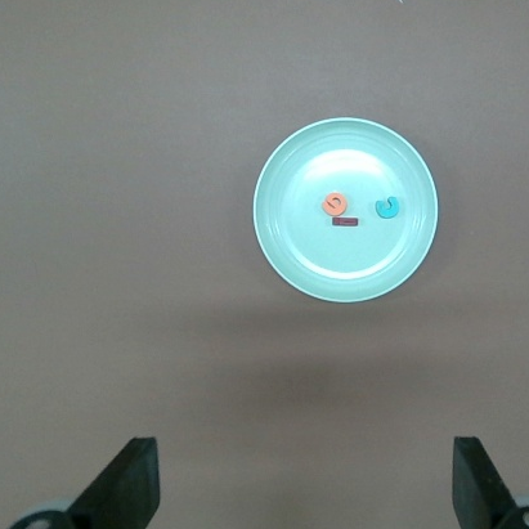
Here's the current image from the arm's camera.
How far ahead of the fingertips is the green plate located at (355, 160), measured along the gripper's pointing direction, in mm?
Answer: Measured along the approach axis, the fingertips are short of the green plate located at (355, 160) by 393 mm.
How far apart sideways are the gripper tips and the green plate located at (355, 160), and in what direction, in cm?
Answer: The side-to-side move that centers the gripper on the green plate located at (355, 160) is 2.8 cm right.
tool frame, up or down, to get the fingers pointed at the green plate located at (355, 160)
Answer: In the gripper's frame, pointing straight at the green plate located at (355, 160) requires the gripper to move up.
